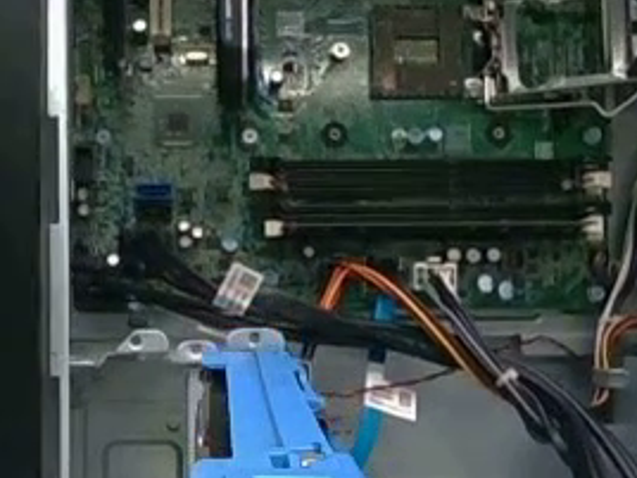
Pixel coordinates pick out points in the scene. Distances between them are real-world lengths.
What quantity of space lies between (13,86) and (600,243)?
0.280 m

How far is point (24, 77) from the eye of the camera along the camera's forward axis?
0.269m

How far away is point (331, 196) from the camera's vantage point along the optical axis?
42.5 cm

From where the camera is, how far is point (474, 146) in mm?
443

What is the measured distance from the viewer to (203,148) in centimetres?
42.9

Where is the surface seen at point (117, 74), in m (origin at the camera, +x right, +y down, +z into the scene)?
(-0.091, -0.074, 0.428)

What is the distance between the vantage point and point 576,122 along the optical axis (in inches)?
17.60

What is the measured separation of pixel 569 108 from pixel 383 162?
88 mm

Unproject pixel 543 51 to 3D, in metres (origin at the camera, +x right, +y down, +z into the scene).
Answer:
(0.100, -0.083, 0.447)

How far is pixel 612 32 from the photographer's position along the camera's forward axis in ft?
1.414

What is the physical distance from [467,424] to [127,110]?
21.0 centimetres

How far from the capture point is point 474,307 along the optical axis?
0.433 metres

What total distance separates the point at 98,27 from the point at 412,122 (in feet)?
0.487

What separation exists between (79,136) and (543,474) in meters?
0.260

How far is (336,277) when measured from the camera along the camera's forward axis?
394 millimetres

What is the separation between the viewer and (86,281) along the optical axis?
399 mm

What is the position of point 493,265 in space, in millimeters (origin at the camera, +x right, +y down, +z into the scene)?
(77, 13, 434)
